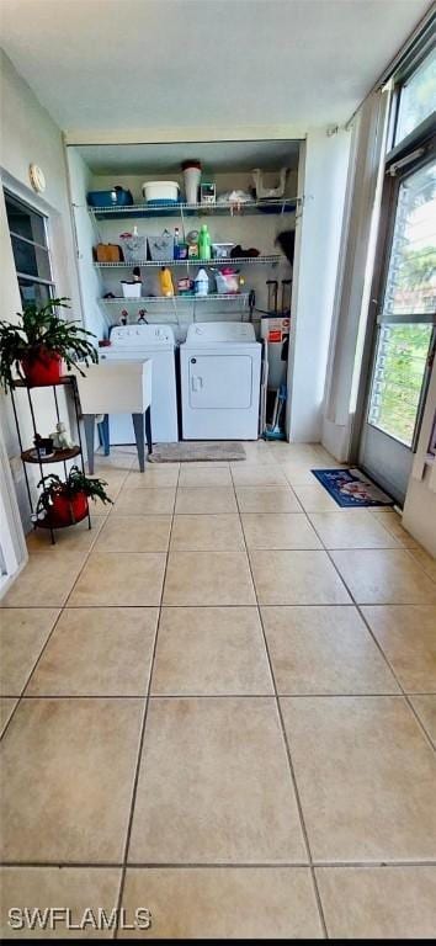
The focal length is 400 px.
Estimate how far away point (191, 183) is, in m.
3.234
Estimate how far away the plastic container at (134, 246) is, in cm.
344.7
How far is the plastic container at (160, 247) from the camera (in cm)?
344.1
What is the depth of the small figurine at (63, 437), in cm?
204.8
